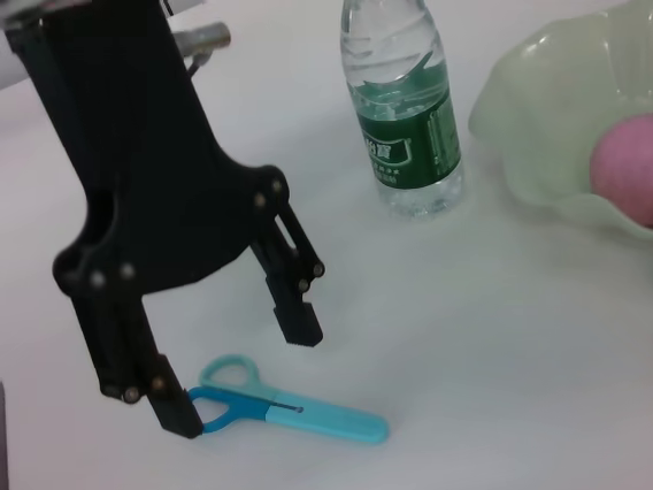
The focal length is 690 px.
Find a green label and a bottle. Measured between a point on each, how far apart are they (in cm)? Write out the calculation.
Green label: pixel (415, 150), depth ≈ 41.9 cm
Bottle: pixel (394, 66), depth ≈ 38.6 cm
Difference across the image ≈ 4.2 cm
Depth difference = 41.9 − 38.6 = 3.3 cm
Straight-line distance = √(difference across the image² + depth difference²) = √(4.2² + 3.3²) = 5.3 cm
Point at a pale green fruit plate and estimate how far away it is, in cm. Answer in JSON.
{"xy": [642, 56], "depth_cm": 48.1}
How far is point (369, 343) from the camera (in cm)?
40.3
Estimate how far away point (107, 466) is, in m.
0.387
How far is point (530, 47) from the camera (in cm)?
47.6
